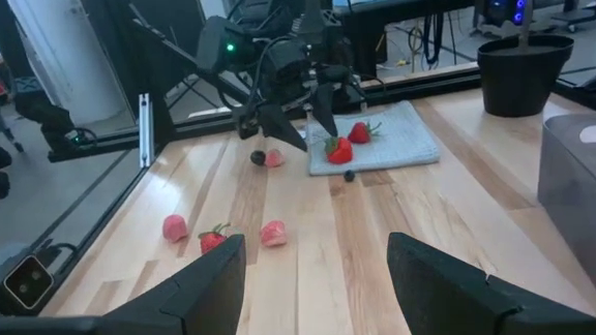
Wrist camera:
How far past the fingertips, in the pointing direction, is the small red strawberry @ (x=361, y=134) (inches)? 16.3
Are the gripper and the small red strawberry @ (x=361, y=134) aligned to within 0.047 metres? No.
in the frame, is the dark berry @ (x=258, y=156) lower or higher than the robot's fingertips Higher.
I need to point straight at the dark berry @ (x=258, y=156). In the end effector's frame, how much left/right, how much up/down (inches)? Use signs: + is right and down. [-2.1, 3.4]
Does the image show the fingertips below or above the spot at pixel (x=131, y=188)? Below.
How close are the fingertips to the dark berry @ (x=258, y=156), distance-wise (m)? 0.433
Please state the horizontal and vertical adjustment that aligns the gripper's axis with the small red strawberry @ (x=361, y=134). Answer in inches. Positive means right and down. [4.1, 2.0]
